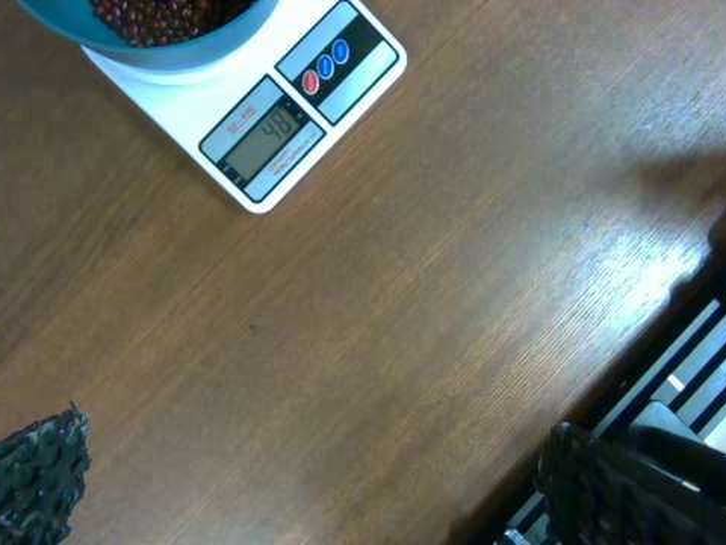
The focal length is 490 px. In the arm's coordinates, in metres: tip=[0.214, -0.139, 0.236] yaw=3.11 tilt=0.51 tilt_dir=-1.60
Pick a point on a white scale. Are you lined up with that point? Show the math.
White scale: at (256, 120)
Spot straight below the gripper: (321, 340)
Error right in the picture ≈ -0.045 m
Error up in the picture ≈ 0.147 m
Picture right, in the arm's axes = (cos(yaw), sin(yaw)) = (cos(3.11), sin(3.11)) = (-1.000, 0.032)
Picture up, in the arm's axes = (-sin(yaw), cos(yaw)) = (-0.032, -1.000)
Move = error right × picture right + error up × picture up = -0.045 × (-1.000, 0.032) + 0.147 × (-0.032, -1.000) = (0.040, -0.148) m
Target = tip + move = (0.214, -0.139) + (0.040, -0.148) = (0.254, -0.287) m
Distance to move = √(0.040² + (-0.148)²) = 0.153 m
Lined up (within 0.02 m)? 0.153 ≥ 0.02, so no
